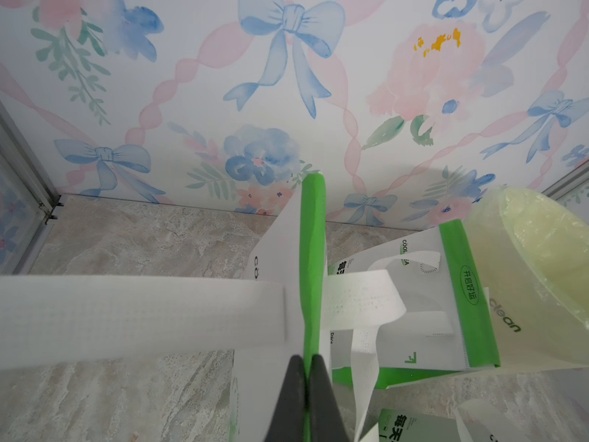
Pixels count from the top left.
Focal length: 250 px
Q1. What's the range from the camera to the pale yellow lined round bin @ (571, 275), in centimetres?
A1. about 42.9 cm

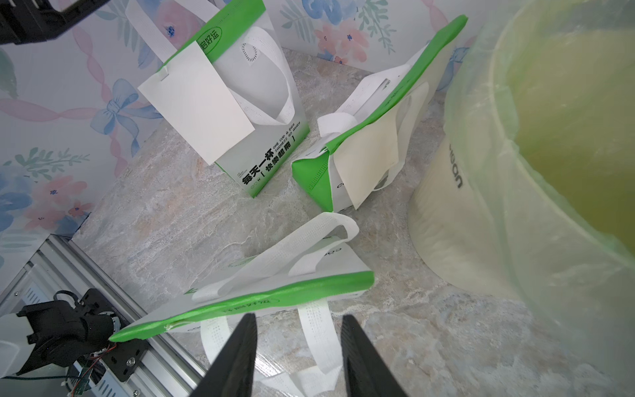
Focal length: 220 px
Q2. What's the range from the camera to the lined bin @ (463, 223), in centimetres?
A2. about 22.8 cm

